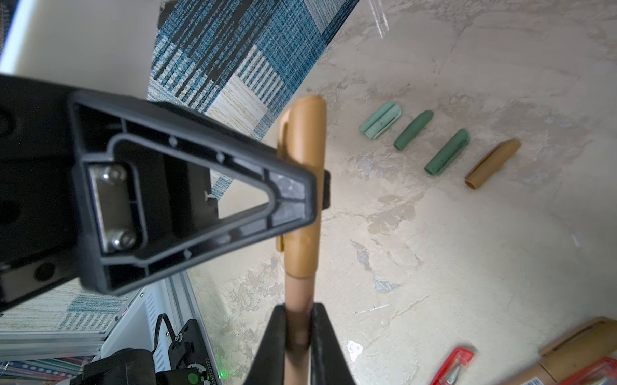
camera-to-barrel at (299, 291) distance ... 3.3in.
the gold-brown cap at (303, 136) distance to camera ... 2.8in.
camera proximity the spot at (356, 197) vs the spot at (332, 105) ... The spot at (356, 197).
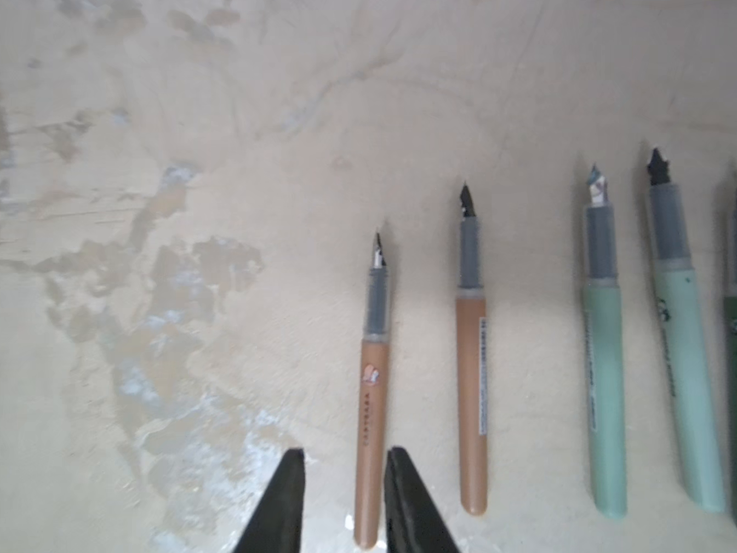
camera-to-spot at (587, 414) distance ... 6.1in.
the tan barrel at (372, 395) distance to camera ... 6.3in.
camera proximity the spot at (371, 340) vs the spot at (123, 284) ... The spot at (371, 340).
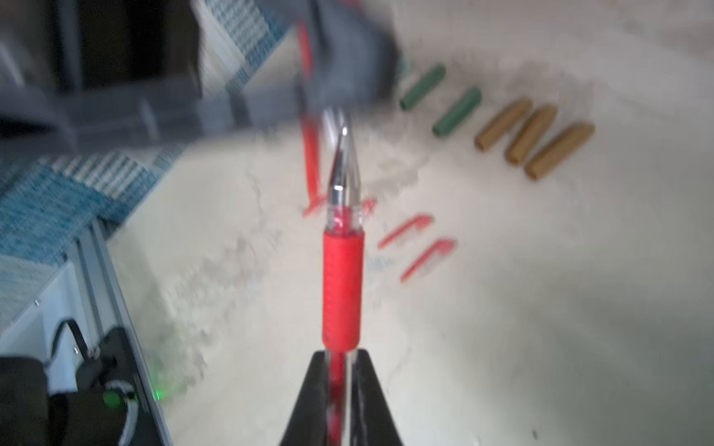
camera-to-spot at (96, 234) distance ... 16.7in.
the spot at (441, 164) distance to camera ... 10.7in.
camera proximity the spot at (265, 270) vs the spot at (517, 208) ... The spot at (517, 208).
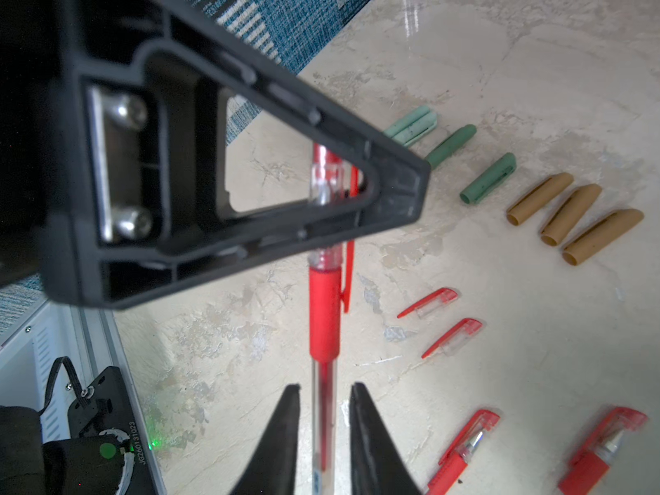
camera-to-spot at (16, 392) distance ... 14.7in.
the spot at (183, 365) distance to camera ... 12.0in.
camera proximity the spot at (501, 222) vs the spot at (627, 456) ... The spot at (627, 456).
